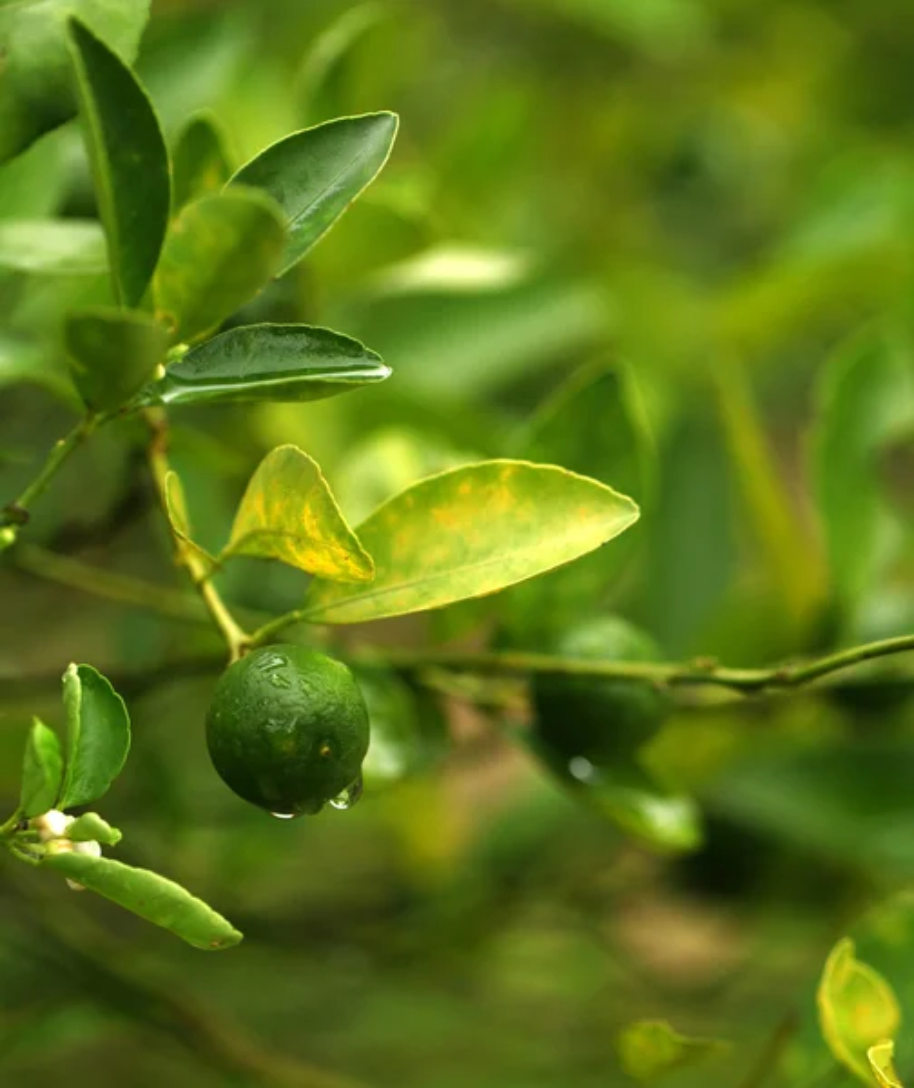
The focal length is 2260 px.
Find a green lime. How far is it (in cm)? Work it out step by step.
Location: (289, 729)
Endpoints: (251, 653), (323, 804)
Apparent size = sqrt((323 - 251)**2 + (804 - 653)**2) = 167 px
Physical size ~ 2.8 cm
Distance = focal length * physical size / apparent size = 2260 * 2.8 / 167 = 37.9 cm
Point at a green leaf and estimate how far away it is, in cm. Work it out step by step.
Location: (474, 537)
Endpoints: (311, 592), (612, 490)
Apparent size = sqrt((612 - 311)**2 + (592 - 490)**2) = 318 px
Physical size ~ 5.6 cm
Distance = focal length * physical size / apparent size = 2260 * 5.6 / 318 = 39.8 cm
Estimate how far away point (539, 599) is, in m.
0.489
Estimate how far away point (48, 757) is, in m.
0.363
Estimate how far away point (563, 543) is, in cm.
39.1
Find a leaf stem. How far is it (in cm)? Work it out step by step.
Location: (187, 550)
Endpoints: (144, 412), (234, 659)
Apparent size = sqrt((234 - 144)**2 + (659 - 412)**2) = 263 px
Physical size ~ 4.8 cm
Distance = focal length * physical size / apparent size = 2260 * 4.8 / 263 = 41.2 cm
